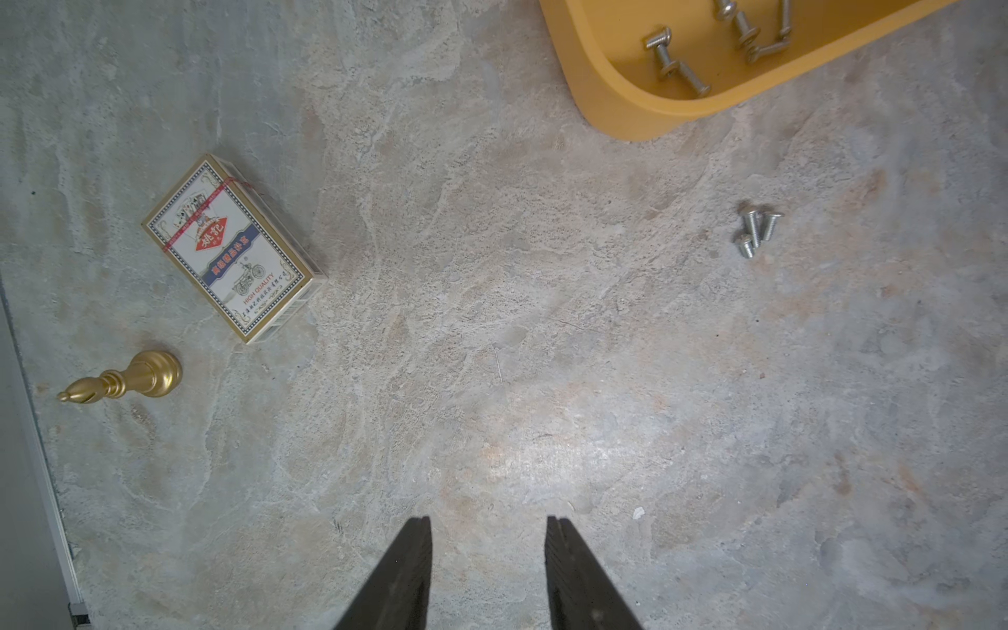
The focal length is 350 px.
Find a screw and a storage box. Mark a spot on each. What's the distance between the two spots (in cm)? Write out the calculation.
Screw: at (757, 51), depth ≈ 19.2 cm
Storage box: at (211, 224), depth ≈ 20.0 cm
Offset across the image ≈ 31.6 cm
Depth offset = 20.0 - 19.2 = 0.8 cm
Total distance = sqrt(offset across the image^2 + depth offset^2) = sqrt(31.6^2 + 0.8^2) = 31.6 cm
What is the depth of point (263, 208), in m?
0.21
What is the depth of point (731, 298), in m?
0.22
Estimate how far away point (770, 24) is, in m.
0.19
